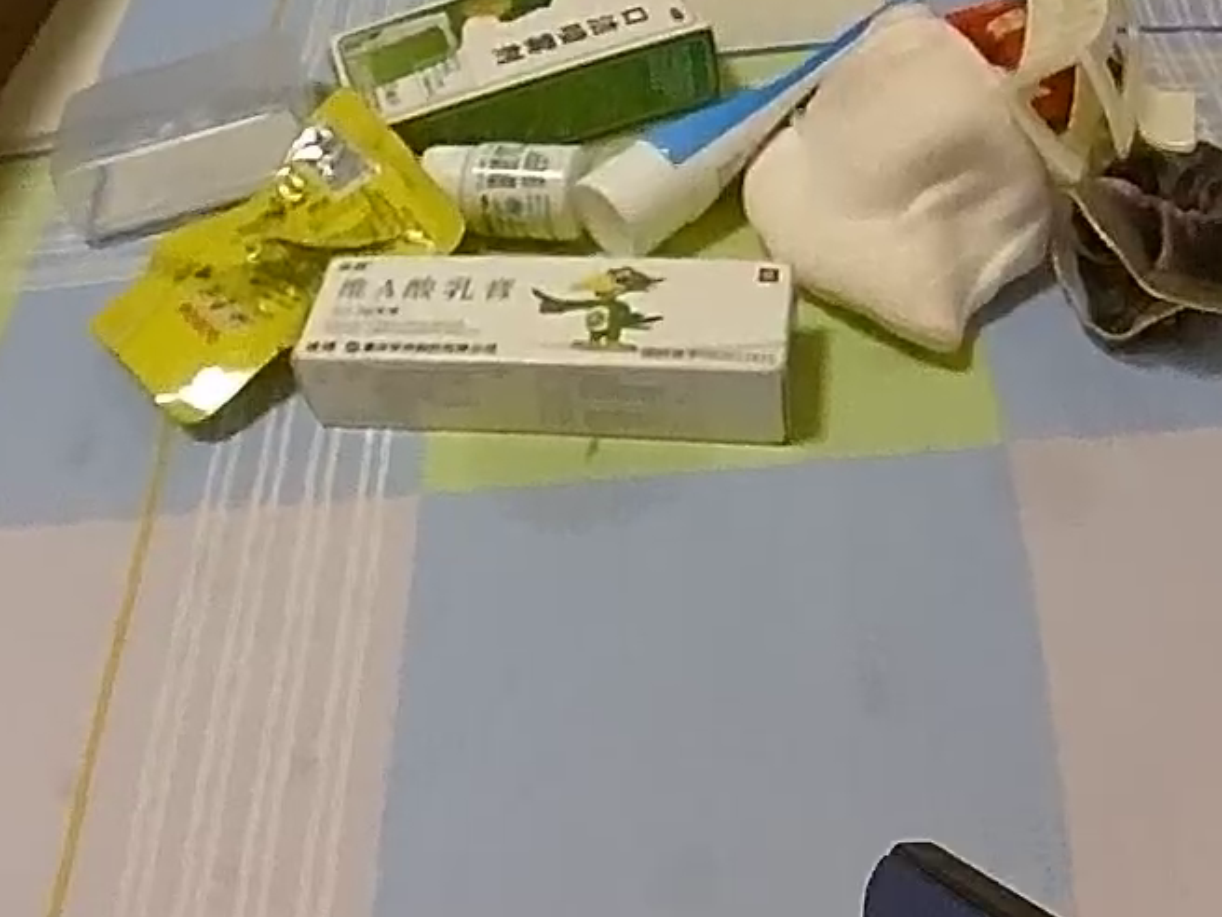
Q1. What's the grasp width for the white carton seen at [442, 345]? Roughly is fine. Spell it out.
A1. two inches

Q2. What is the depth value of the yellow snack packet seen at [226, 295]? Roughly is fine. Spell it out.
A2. sixteen inches

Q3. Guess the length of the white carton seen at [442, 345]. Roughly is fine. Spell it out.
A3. five inches

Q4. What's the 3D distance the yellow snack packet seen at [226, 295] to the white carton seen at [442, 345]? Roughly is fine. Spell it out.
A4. three inches

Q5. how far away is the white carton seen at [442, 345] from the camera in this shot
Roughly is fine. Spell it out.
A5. fourteen inches

